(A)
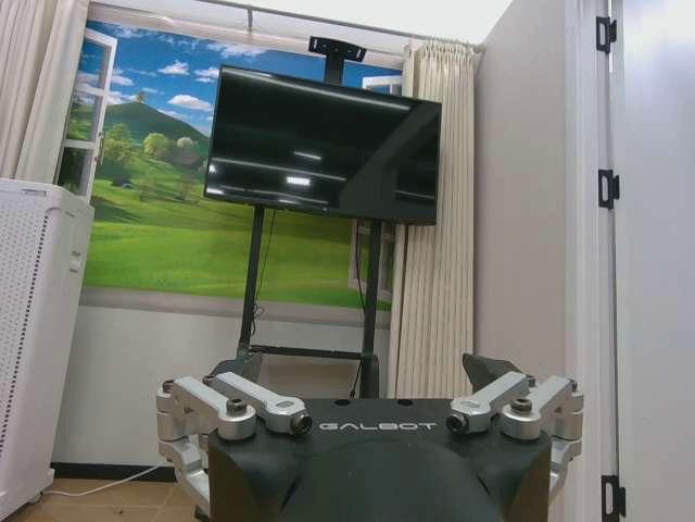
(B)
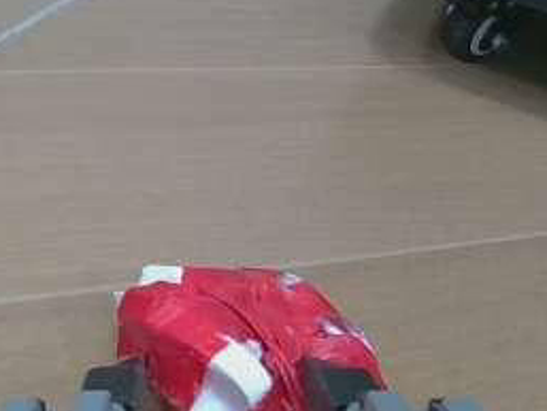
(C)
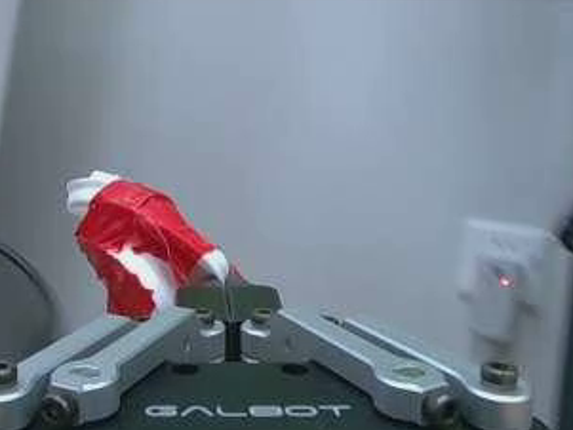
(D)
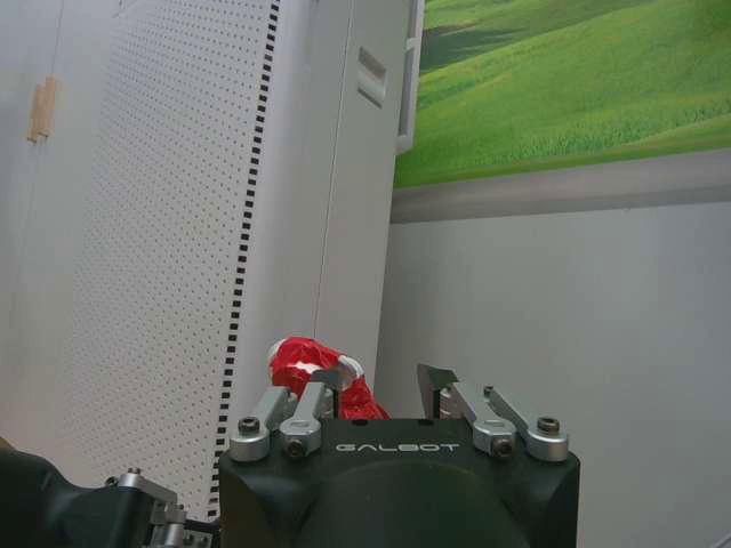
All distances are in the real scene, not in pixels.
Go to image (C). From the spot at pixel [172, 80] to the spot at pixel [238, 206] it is 0.20 meters.
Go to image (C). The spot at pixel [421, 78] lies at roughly 0.90 meters from the camera.
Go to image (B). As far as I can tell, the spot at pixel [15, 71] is 0.37 meters from the camera.
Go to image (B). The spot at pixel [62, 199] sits 0.31 meters from the camera.
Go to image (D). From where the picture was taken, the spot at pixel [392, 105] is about 0.77 meters away.
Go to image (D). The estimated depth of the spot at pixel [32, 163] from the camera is 1.23 meters.
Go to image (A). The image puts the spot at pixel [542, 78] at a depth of 1.61 meters.
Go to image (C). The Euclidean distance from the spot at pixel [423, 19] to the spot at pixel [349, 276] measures 0.32 meters.
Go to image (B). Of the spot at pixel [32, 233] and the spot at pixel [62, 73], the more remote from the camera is the spot at pixel [62, 73].
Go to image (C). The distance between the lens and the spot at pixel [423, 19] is 0.90 meters.
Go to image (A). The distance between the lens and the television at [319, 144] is 1.78 meters.
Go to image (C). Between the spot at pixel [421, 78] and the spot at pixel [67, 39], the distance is 0.53 meters.
